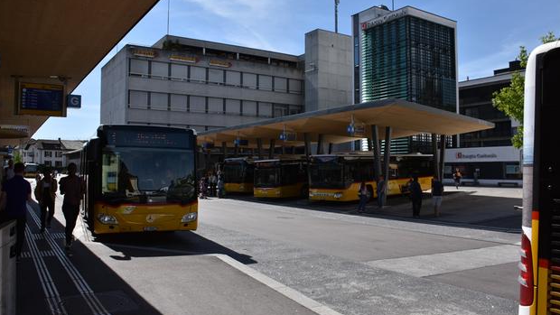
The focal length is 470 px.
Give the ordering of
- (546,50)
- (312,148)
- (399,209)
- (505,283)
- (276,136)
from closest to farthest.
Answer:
1. (546,50)
2. (505,283)
3. (399,209)
4. (276,136)
5. (312,148)

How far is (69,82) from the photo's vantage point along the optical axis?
13.8 metres

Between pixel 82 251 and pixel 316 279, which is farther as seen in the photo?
pixel 82 251

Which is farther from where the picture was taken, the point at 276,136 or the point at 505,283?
the point at 276,136

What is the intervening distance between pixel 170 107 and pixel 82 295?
5291 centimetres

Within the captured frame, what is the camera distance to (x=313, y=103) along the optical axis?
65.7 meters

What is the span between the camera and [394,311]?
6216mm

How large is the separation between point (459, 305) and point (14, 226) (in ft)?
18.2

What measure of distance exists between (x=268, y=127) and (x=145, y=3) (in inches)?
1073

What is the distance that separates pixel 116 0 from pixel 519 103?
80.7ft

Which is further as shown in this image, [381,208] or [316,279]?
[381,208]

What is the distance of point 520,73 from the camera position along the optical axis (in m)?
28.2

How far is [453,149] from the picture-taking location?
5108 centimetres

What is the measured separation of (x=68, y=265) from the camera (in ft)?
28.7

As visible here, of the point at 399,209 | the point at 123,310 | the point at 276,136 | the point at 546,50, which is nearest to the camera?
the point at 546,50

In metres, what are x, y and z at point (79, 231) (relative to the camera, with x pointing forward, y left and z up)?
(13.66, 5.80, -2.14)

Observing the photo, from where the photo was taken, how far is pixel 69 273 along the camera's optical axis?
8074 mm

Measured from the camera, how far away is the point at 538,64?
3817 mm

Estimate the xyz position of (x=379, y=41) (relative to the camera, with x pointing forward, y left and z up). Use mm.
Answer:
(49359, -10442, 12096)

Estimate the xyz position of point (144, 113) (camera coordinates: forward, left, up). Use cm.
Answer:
(5613, 1602, 525)

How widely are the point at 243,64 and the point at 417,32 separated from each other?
24.8 metres

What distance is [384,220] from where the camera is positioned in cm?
1966

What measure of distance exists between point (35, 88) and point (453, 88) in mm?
45526
